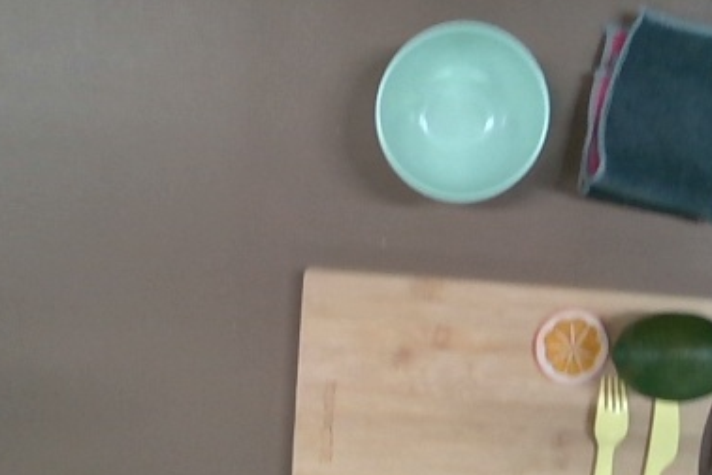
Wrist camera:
In the image, should the avocado move up or down to reach the green bowl located at column 460, row 112?
1) down 2) up
2)
The grey cloth located at column 675, row 115 stays put; if you carried the board located at column 430, row 428 there, would you move it right or left across the image?
1) right 2) left
1)
Is the green bowl located at column 460, row 112 skinnier than 200 mm?
1) No 2) Yes
2)
left or right: which way does the green bowl located at column 460, row 112 go to reach the grey cloth located at column 675, row 115?
1) left 2) right
2)
